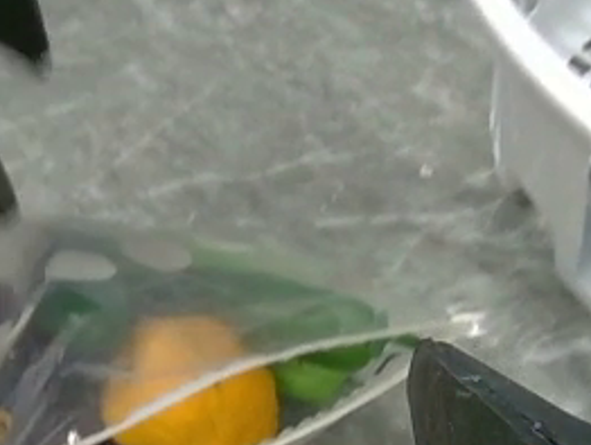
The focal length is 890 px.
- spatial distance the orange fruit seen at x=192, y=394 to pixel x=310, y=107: 24 cm
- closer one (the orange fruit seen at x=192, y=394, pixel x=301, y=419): the orange fruit seen at x=192, y=394
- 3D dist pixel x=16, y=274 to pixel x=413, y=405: 27 cm
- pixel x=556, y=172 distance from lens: 37 cm
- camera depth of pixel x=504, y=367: 42 cm
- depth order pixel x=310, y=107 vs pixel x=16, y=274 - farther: pixel x=310, y=107
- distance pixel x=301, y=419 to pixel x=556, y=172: 15 cm
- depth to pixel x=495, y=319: 44 cm
